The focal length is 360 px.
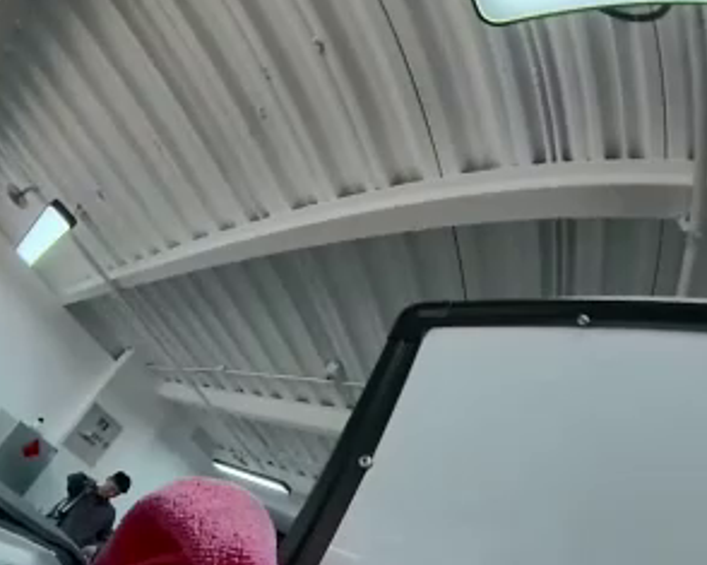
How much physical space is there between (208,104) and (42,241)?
5.226 ft

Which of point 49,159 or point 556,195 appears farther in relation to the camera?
point 49,159

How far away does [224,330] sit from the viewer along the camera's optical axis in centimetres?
266.4

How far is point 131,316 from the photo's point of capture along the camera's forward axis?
2818 millimetres

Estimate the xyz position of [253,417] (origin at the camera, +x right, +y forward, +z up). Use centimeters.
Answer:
(-84.1, 295.5, -114.9)

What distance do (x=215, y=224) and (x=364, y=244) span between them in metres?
0.876

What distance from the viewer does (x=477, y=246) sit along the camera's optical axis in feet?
5.213

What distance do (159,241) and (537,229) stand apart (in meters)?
2.146

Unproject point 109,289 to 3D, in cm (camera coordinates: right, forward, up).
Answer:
(-201.1, 269.4, 4.9)

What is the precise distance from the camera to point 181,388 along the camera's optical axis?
11.278ft

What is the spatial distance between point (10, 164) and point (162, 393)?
267.7 cm

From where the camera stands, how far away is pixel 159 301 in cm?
274.6

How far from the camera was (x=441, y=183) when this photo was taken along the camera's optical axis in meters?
1.446

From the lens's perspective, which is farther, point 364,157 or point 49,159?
point 49,159

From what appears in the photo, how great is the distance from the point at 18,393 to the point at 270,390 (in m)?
2.481

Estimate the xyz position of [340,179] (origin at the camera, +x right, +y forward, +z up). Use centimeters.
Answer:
(-4.6, 164.3, 44.0)

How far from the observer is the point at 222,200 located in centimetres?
192.9

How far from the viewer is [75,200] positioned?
2328mm

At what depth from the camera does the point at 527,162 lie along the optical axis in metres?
1.328

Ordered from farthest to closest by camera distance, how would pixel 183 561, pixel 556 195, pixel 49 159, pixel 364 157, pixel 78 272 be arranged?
1. pixel 78 272
2. pixel 49 159
3. pixel 364 157
4. pixel 556 195
5. pixel 183 561

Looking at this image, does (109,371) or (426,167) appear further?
(109,371)

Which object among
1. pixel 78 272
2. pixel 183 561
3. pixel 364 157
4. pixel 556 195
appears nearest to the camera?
pixel 183 561

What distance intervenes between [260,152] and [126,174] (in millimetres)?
994
